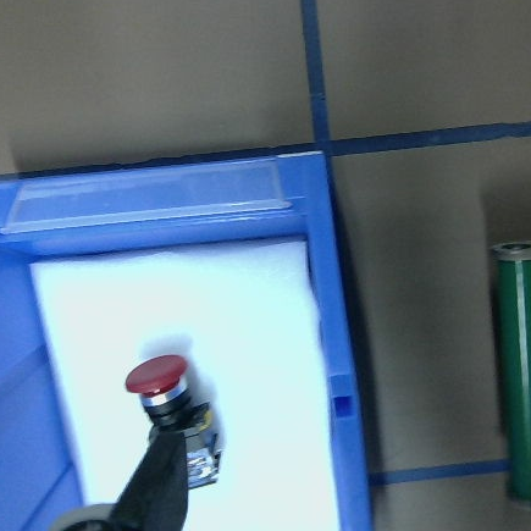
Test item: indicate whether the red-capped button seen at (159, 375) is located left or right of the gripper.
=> Left.
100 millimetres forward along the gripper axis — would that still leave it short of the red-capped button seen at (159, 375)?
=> Yes.
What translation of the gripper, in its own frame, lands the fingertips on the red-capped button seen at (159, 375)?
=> Left: 107 millimetres, down: 39 millimetres and forward: 163 millimetres.
